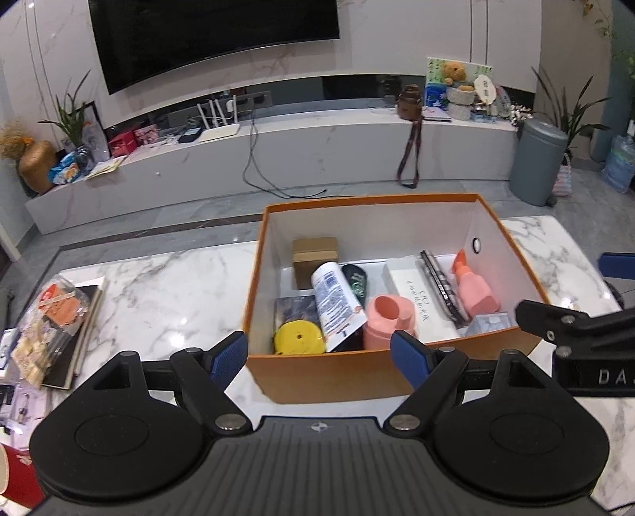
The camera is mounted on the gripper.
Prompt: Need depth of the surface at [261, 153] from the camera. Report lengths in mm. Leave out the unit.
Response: 1246

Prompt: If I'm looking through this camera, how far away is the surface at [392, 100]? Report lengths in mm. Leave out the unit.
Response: 1360

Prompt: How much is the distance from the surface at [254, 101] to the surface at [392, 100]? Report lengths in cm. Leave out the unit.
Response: 71.6

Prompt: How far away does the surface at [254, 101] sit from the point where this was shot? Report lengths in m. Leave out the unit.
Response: 1.259

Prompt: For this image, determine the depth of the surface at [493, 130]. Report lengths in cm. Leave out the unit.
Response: 114.1

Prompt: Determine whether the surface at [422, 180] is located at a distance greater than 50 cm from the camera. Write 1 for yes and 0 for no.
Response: 1

